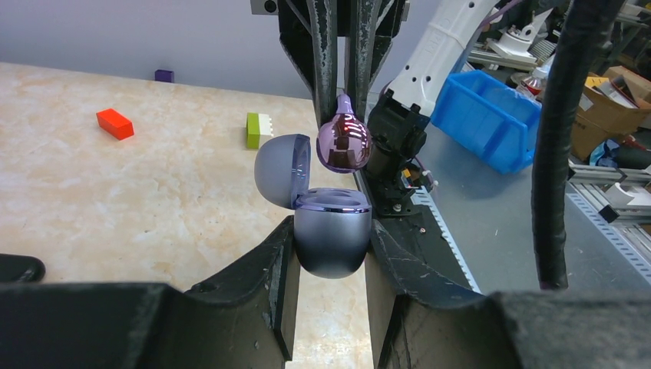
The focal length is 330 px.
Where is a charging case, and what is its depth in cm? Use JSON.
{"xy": [331, 209], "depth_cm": 10.6}
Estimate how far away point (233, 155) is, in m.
0.550
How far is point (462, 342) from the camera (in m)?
0.036
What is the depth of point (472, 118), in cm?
69.7
